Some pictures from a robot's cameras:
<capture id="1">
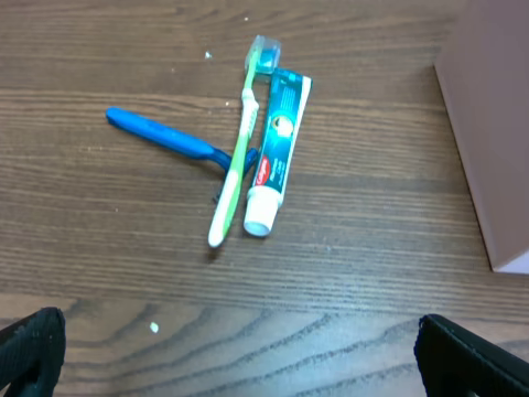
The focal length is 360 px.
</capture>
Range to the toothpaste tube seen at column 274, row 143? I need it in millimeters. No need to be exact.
227 mm.
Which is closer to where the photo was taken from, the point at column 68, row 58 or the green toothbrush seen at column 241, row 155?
The green toothbrush seen at column 241, row 155.
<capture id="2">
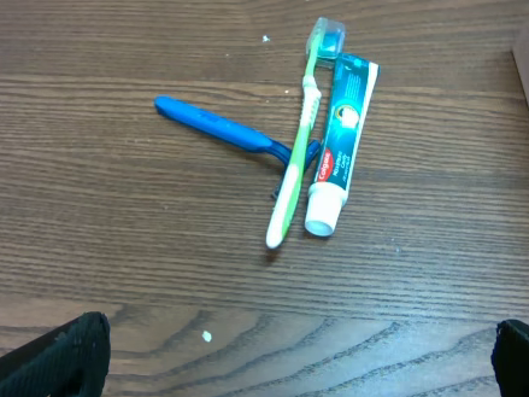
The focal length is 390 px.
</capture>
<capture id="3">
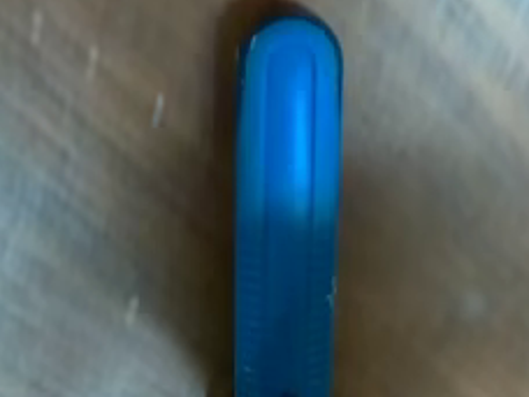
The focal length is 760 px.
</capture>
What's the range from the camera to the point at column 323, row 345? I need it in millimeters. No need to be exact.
85 mm.
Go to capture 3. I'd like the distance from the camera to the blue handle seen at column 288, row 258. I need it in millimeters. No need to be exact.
80 mm.
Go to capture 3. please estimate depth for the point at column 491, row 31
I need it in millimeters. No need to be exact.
80 mm.
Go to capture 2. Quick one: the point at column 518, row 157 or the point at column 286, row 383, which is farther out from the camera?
The point at column 518, row 157.
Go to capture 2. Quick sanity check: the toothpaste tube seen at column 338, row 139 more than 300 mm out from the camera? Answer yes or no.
No.
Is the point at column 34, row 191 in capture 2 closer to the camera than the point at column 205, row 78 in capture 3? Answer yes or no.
No.
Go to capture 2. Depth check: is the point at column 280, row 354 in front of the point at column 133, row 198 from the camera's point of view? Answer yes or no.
Yes.
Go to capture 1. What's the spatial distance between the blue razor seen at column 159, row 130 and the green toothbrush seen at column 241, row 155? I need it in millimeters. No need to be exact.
59 mm.
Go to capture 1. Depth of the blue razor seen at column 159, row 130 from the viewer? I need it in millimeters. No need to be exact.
234 mm.
